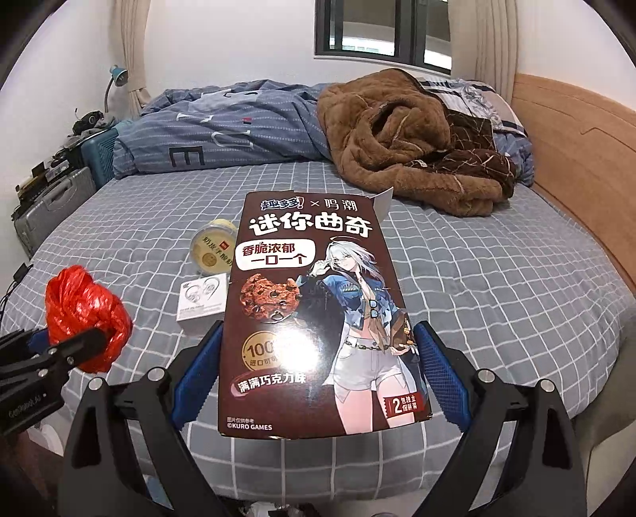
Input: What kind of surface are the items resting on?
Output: A bed with a grey checked sheet
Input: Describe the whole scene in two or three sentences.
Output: A brown box with an anime-style character on its front stands in the foreground, between two black gripper jaws with blue pads. Behind it are a small white box, a roll of tape and a shiny red plastic bundle. Further back are a rumpled blue-grey quilt and a brown plush blanket, with a window on the far wall.
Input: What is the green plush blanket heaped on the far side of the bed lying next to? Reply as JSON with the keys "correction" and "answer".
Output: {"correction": "The plush blanket is brown, not green.", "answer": "It lies next to a blue-grey quilt."}
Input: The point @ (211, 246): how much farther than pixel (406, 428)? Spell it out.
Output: Six inches.
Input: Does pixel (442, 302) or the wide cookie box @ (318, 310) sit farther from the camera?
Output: Pixel (442, 302).
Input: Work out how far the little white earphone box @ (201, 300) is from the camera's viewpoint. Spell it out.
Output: Eleven inches.
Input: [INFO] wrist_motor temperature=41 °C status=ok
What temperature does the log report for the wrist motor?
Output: 41 °C
